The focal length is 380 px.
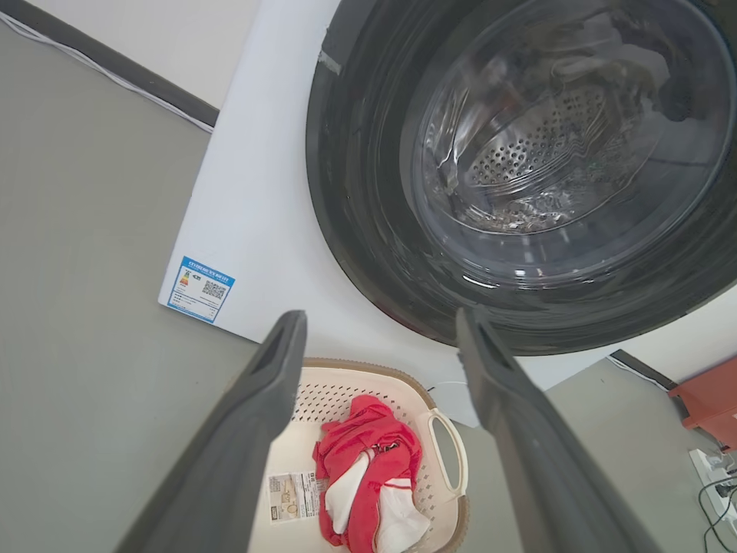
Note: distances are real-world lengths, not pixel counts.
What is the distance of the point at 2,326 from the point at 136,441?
0.21 meters

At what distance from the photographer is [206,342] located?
1.826ft

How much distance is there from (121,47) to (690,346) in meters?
1.89

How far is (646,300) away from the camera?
405mm

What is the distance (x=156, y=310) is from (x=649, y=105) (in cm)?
64.5

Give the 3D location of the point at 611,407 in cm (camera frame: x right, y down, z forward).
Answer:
(71.9, 38.9, 106.1)

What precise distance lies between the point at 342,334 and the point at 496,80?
0.37m

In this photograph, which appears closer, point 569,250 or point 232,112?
point 232,112

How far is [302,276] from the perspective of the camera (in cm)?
46.8

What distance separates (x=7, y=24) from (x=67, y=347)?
78.7 centimetres

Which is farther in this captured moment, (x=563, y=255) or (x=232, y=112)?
(x=563, y=255)

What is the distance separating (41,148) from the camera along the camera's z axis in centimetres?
60.8

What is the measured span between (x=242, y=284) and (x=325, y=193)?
0.20 m

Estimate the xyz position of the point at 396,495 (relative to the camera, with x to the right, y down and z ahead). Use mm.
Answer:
(35, 275, 467)

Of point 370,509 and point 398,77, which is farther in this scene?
point 370,509

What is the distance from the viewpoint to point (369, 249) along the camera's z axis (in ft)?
1.29

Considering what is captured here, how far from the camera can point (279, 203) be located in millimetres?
396

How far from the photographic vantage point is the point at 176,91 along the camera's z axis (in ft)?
2.83

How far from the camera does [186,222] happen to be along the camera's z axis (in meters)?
0.43

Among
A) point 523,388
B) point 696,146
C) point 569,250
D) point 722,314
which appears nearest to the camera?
point 523,388

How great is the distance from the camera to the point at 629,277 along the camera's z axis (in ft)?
1.31

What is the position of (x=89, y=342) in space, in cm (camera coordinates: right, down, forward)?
(-35.4, 8.4, 47.8)

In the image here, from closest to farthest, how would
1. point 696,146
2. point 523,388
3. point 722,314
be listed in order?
1. point 523,388
2. point 696,146
3. point 722,314
